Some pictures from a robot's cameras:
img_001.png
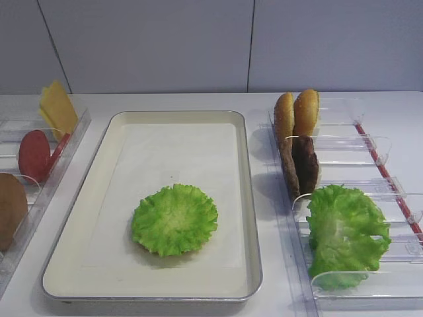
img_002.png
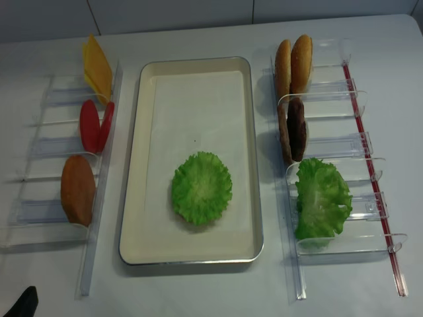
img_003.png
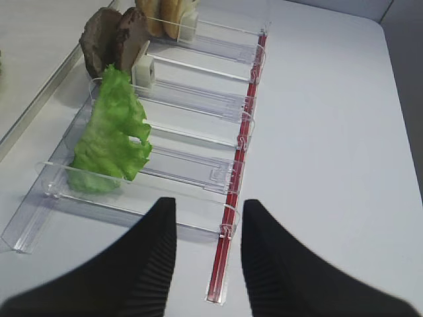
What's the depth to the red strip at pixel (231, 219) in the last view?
Depth: 12.2 inches.
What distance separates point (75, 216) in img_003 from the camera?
11.5 inches or so.
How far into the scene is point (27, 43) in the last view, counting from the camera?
Point (27, 43) in the last view sits about 16.5 inches away.
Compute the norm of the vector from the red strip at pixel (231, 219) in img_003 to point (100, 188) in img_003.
Estimated: 5.0 inches.
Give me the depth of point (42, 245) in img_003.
It's 10.8 inches away.
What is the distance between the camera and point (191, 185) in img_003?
The depth is 12.8 inches.
